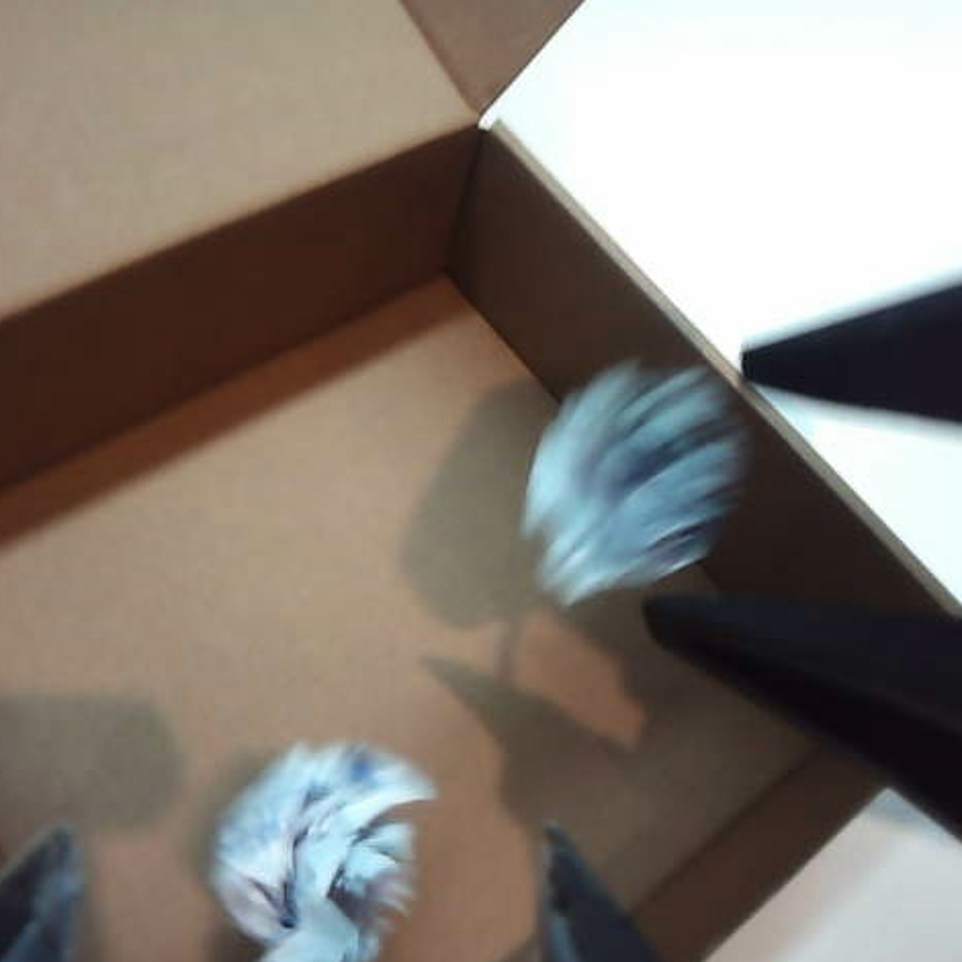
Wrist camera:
What's the horizontal offset of the box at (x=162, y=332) from the tool tip in this view?
Left by 5.4 centimetres
How far forward is the box, measured from the fingertips along where the gripper points?
Roughly 16.9 centimetres
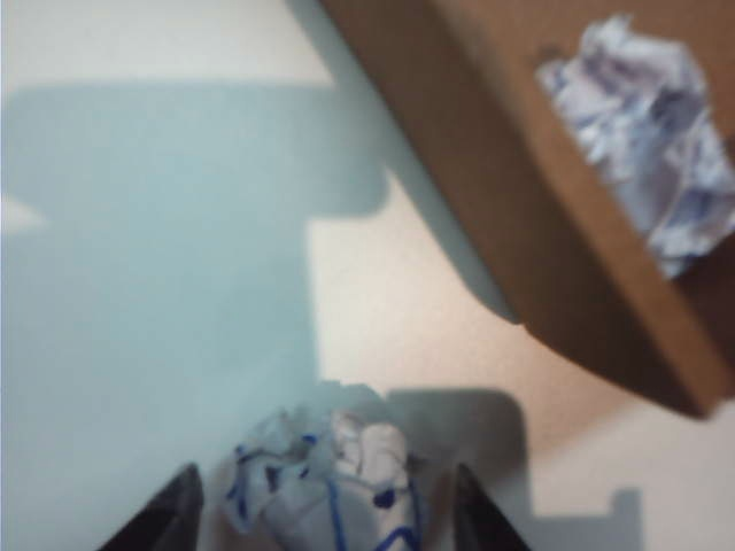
What's the horizontal offset of the box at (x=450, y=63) from the tool tip in this view?
Right by 1.8 centimetres
